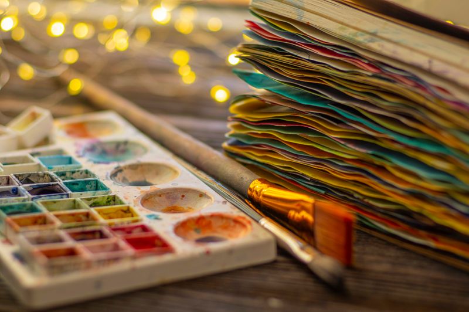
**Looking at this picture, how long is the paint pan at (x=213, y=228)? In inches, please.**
1.2 in

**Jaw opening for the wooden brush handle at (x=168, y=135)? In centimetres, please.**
1.0 cm

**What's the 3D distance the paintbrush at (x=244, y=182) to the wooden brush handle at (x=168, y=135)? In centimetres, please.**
9.0 cm

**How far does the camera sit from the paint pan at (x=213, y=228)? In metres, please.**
0.374 m

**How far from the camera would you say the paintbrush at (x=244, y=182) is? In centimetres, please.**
40.6 cm

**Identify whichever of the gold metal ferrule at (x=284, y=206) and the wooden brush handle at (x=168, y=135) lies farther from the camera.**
The wooden brush handle

